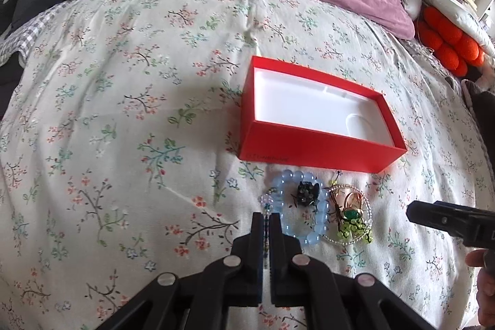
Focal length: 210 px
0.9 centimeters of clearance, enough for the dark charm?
no
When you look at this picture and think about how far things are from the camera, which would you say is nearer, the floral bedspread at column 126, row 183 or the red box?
the floral bedspread
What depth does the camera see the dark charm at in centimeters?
19.7 centimeters
